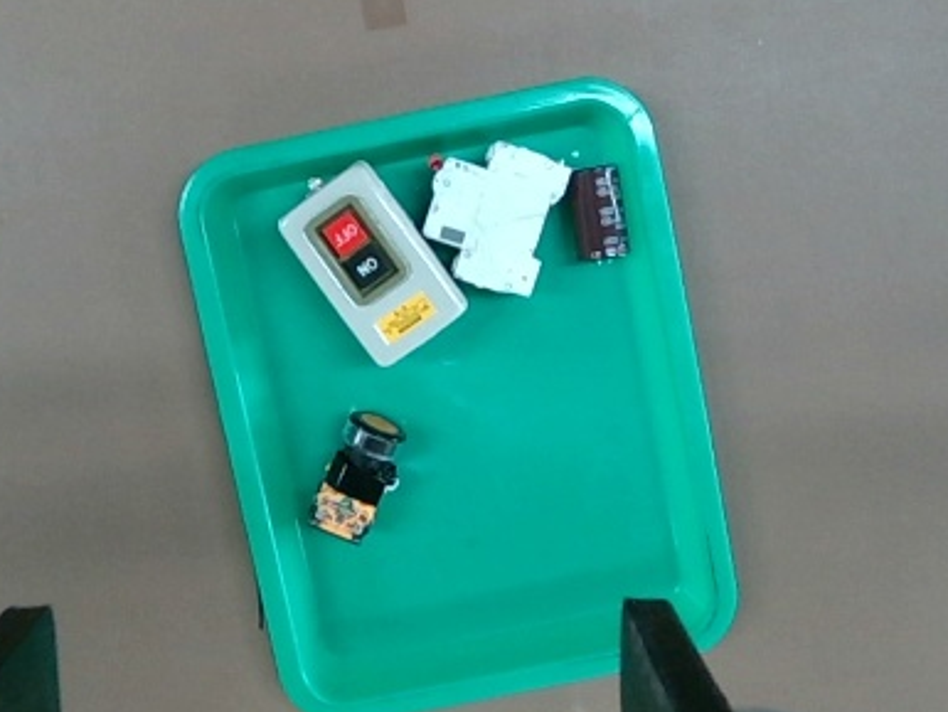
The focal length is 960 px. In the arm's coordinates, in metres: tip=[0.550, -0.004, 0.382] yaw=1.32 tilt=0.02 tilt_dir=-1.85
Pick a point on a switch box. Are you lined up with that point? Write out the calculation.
Switch box: at (370, 274)
Where the gripper would land: (395, 322)
Error right in the image: about -0.013 m
Error up in the image: about 0.025 m
Image right, in the arm's axes = (cos(yaw), sin(yaw)) = (cos(1.32), sin(1.32)) = (0.248, 0.969)
Image up, in the arm's axes = (-sin(yaw), cos(yaw)) = (-0.969, 0.248)
Move = error right * image right + error up * image up = -0.013 * (0.248, 0.969) + 0.025 * (-0.969, 0.248) = (-0.027, -0.006) m
Target = tip + move = (0.550, -0.004) + (-0.027, -0.006) = (0.523, -0.010) m
Length of the move = sqrt((-0.027)^2 + (-0.006)^2) = 0.028 m
Lined up (within 0.02 m)? 0.028 >= 0.02, so no
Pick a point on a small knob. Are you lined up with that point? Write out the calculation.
Small knob: at (360, 479)
Where the gripper would land: (395, 322)
Error right in the image: about -0.021 m
Error up in the image: about -0.091 m
Image right, in the arm's axes = (cos(yaw), sin(yaw)) = (cos(1.32), sin(1.32)) = (0.248, 0.969)
Image up, in the arm's axes = (-sin(yaw), cos(yaw)) = (-0.969, 0.248)
Move = error right * image right + error up * image up = -0.021 * (0.248, 0.969) + (-0.091) * (-0.969, 0.248) = (0.083, -0.043) m
Target = tip + move = (0.550, -0.004) + (0.083, -0.043) = (0.633, -0.047) m
Length of the move = sqrt(0.083^2 + (-0.043)^2) = 0.093 m
Lined up (within 0.02 m)? 0.093 >= 0.02, so no
